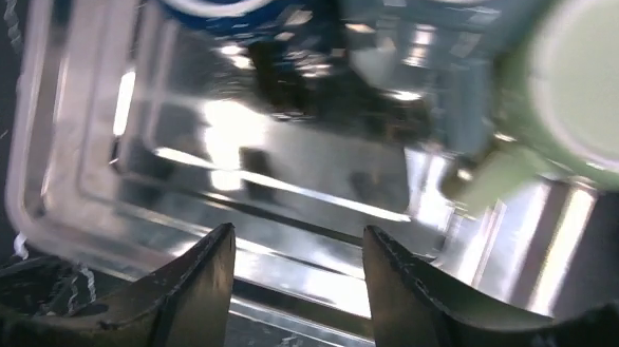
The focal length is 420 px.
1. If the gripper is at the image centre, which way, left or right, must it move in the image to reach the mug at <567, 83>?
right
2. If the mug at <567, 83> slid a bit leftward in the camera's view, would the room between it and the gripper become smaller or larger?
smaller
